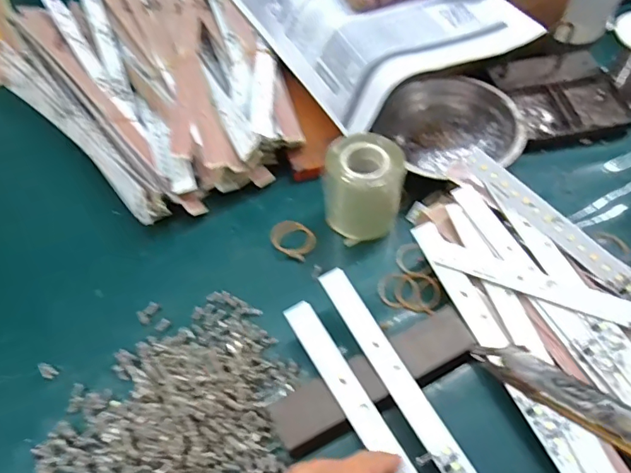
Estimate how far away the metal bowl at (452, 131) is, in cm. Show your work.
Edges: (370, 130), (526, 130)
Real span ~ 14.1 cm
Span in pixels = 526 - 370 = 156 px
Focal length ~ 490 px
Distance = focal length * real span / span in pixels = 490 * 14.1 / 156 = 44.3 cm
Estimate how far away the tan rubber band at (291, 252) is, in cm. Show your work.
Edges: (273, 226), (311, 251)
Real span ~ 3.7 cm
Span in pixels = sqrt((311 - 273)**2 + (251 - 226)**2) = 45 px
Distance = focal length * real span / span in pixels = 490 * 3.7 / 45 = 40.3 cm
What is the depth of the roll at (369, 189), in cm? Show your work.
Edges: (364, 132), (364, 241)
Real span ~ 8.6 cm
Span in pixels = 241 - 132 = 109 px
Distance = focal length * real span / span in pixels = 490 * 8.6 / 109 = 38.7 cm
